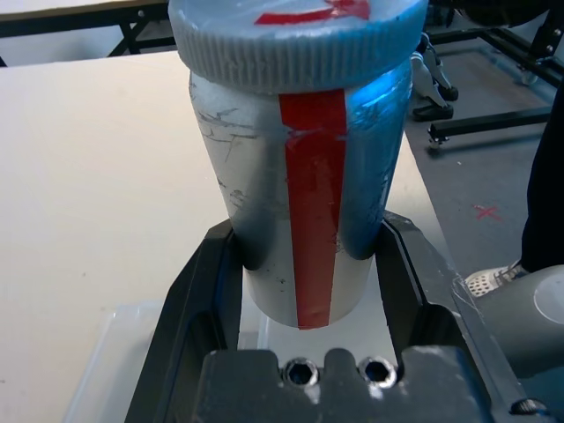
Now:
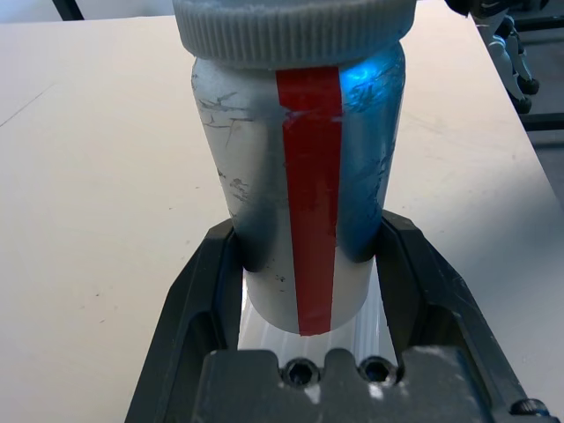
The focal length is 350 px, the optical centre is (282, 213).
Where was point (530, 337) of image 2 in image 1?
hidden
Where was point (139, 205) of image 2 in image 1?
[53, 277]
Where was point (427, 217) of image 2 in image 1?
hidden
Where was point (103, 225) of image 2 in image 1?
[12, 304]
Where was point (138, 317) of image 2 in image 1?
[50, 405]
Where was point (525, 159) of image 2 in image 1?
[422, 191]
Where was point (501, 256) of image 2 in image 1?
hidden
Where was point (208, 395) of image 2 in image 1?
on the gripper
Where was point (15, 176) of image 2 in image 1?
out of view
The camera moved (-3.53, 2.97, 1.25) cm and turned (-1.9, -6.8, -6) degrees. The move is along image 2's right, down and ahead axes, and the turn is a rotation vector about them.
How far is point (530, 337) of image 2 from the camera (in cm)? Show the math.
Match in image 1: hidden, so can't triangulate
Depth by eye ~ 18.9 cm
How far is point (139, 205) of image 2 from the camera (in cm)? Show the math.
Match in image 1: (53, 277)
Lens distortion: small
With the camera's turn undone = (53, 277) rotated by (1.9, 6.8, 6) degrees = (105, 241)
Disparity in y = 241 - 205 = 36 px
Pixels from centre = 241 - 213 = 28 px
Depth = (focal length * move down - pixels from centre * move ahead) / disparity = (350 * 2.97 - 28 * 1.25) / 36 = (1039.5 - 35) / 36 = 1004.5 / 36 = 27.9 cm
